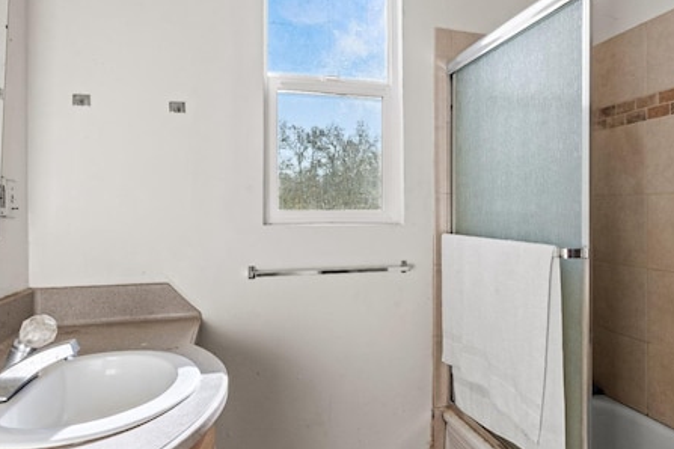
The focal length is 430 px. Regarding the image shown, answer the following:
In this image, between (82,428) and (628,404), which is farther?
(628,404)

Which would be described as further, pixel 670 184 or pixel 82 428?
pixel 670 184

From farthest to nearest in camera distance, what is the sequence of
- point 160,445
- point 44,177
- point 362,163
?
1. point 362,163
2. point 44,177
3. point 160,445

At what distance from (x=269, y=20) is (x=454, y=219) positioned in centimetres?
110

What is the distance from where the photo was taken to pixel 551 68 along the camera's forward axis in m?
1.22

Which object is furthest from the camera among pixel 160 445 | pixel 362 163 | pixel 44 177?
pixel 362 163

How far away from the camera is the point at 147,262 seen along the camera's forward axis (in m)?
1.55

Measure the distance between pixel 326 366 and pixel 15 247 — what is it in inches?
44.6

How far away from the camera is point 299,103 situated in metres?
1.73

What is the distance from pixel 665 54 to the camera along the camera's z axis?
1.57m

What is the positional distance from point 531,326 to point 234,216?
107cm

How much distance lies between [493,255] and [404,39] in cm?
97

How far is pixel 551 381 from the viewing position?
1161 mm

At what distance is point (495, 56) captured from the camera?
1.50 m

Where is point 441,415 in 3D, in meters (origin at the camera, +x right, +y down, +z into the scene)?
(0.45, 0.81, 1.80)

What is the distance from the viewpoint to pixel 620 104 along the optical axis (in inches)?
69.6

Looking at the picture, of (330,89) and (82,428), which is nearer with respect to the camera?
(82,428)

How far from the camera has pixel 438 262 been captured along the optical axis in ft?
5.87

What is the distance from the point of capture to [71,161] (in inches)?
58.8

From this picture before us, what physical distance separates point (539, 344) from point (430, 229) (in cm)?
70

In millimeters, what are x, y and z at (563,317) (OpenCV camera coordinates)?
(625, 255, 1147)

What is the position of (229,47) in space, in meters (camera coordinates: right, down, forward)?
(-0.39, -0.66, 1.59)

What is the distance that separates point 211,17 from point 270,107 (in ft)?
1.23
